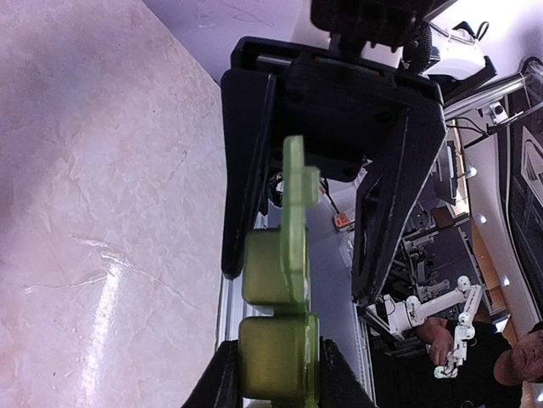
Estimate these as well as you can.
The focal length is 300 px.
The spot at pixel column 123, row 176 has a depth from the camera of 28.0 cm.
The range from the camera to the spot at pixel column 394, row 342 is 95.4 cm.
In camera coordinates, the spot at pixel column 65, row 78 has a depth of 24.3 cm.
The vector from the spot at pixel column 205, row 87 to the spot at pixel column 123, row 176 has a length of 30.0 cm.
